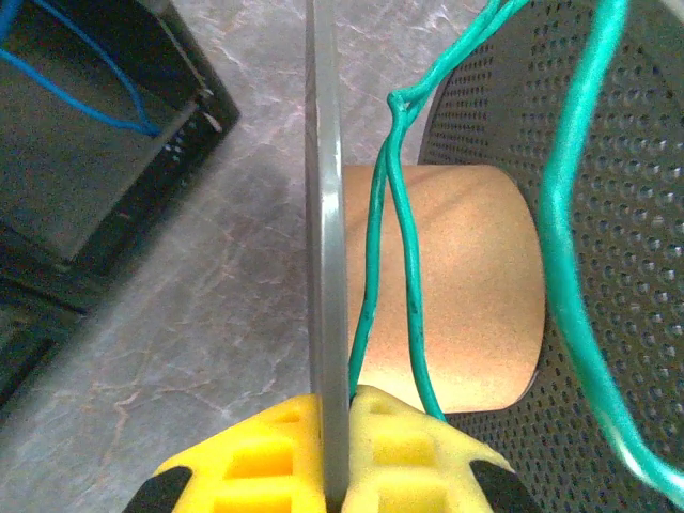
Can you see whether the cardboard core at [460, 299] or the black box at [96, 182] is farther from the camera? the black box
Can you see whether point [395, 265] or point [120, 322] is farther from the camera? point [120, 322]
Can you see whether point [114, 80] or point [37, 361] is farther from the camera? point [114, 80]
Can you see whether point [32, 45] or point [260, 45] is farther from the camera? point [260, 45]
Tell me how far into the scene point [233, 243] sits, measured from the camera. approx. 9.5 in
Please determine how far apart the cardboard core at [460, 299] and the black box at [96, 182] are. approx. 7.8 in
Can you measure point [233, 243] to point [37, 361]? approx. 4.2 in
